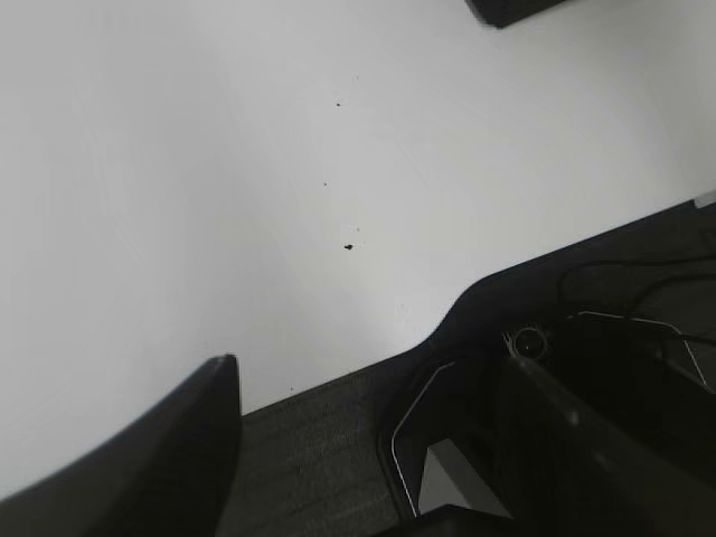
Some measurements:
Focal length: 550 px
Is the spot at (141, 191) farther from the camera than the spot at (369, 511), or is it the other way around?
spot at (369, 511)
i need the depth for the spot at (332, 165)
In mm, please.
330
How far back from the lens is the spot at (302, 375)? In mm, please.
306
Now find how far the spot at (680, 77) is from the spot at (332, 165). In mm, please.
236
